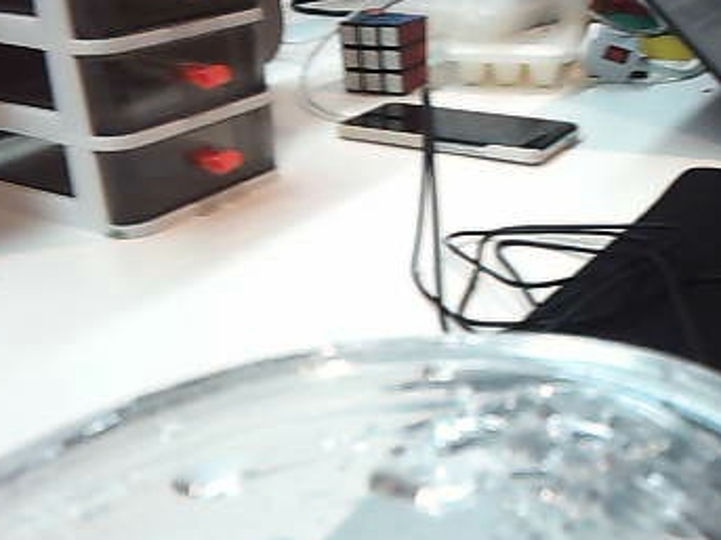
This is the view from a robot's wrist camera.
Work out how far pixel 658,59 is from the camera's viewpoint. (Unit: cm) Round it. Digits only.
87
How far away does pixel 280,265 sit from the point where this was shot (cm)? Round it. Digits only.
50
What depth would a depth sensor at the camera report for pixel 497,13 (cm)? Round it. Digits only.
82
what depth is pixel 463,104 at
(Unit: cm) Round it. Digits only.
77
